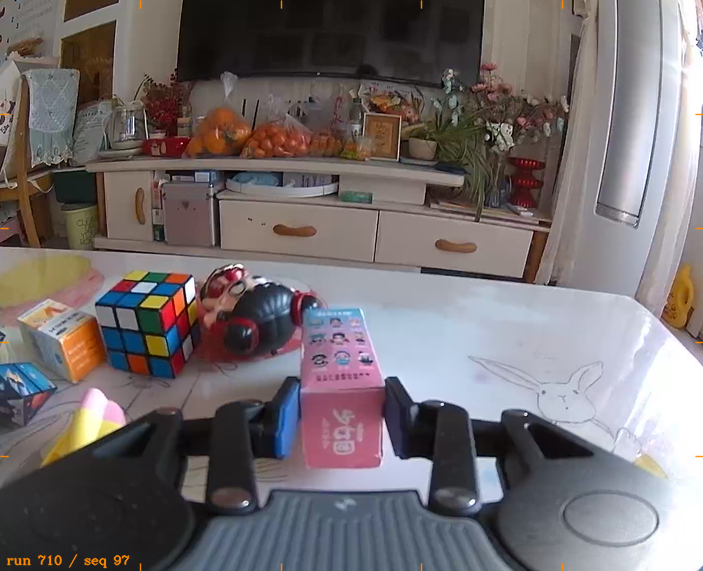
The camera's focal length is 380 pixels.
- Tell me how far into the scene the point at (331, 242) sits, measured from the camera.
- 121.5 centimetres
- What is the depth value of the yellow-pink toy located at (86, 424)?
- 12.5 centimetres
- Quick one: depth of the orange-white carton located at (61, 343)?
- 17.6 centimetres
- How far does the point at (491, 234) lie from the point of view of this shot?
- 117.3 centimetres
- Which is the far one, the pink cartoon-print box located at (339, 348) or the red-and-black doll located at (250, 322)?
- the red-and-black doll
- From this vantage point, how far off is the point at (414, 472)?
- 16.6 centimetres
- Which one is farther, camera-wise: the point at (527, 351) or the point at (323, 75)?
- the point at (323, 75)
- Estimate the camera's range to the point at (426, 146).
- 121.3 centimetres
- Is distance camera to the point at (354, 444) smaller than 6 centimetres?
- nope
